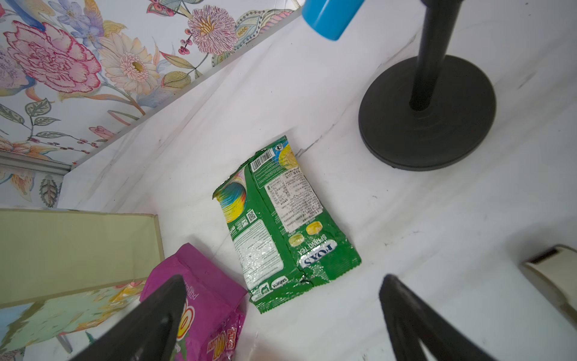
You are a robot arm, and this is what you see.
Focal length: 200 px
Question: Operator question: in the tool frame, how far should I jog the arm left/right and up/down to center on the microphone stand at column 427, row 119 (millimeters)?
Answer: It's 141 millimeters right and 43 millimeters up in the gripper's frame.

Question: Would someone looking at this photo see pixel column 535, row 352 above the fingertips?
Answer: No.

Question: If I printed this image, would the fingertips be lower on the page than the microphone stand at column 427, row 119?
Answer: Yes.

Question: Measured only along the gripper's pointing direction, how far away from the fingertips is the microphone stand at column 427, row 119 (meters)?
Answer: Around 0.128 meters forward.

